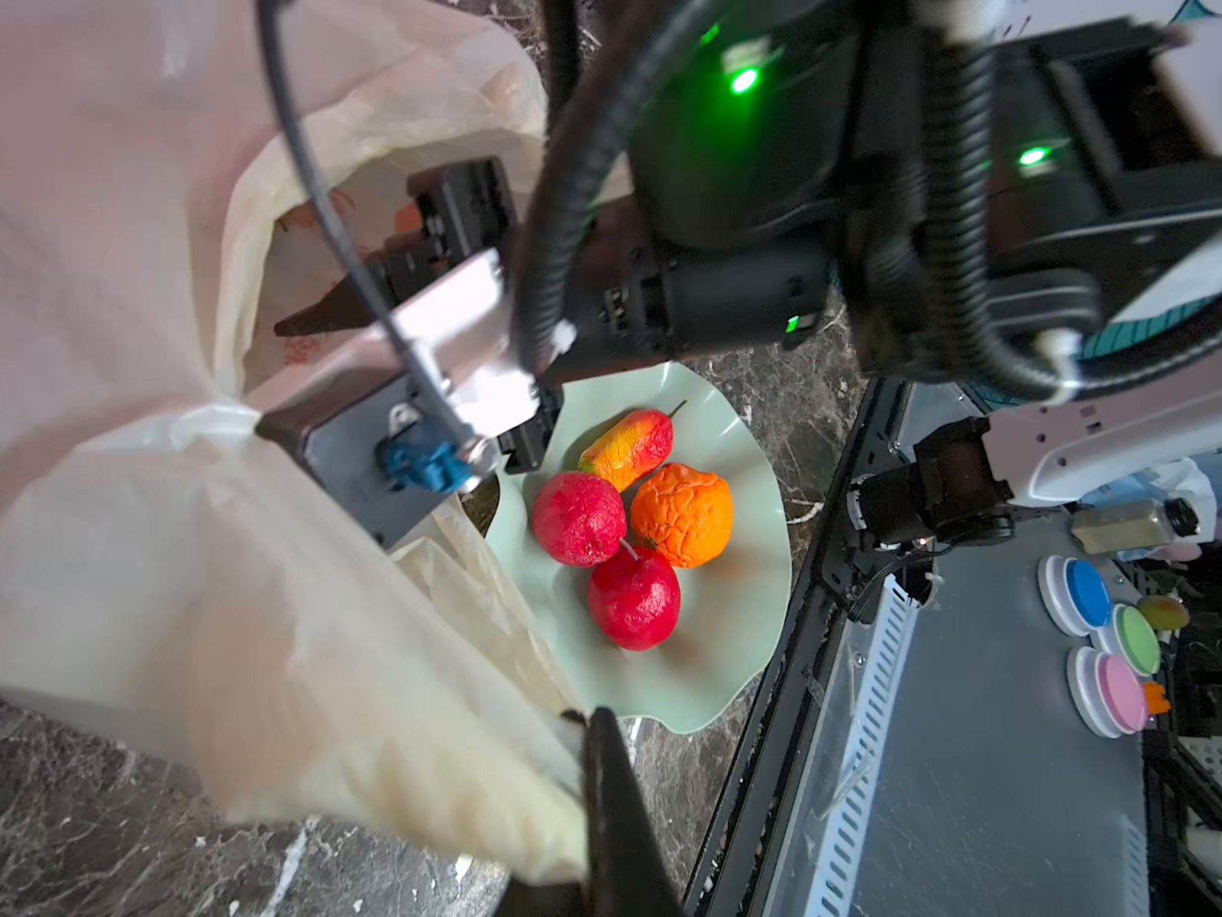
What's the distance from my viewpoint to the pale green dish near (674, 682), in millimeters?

313 millimeters

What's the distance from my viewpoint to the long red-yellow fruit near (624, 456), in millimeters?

347 millimeters

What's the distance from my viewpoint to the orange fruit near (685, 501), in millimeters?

334 millimeters

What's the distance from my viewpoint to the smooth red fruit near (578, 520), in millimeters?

302 millimeters

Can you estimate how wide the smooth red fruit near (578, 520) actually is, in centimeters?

5.5 centimeters

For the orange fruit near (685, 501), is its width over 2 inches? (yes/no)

yes

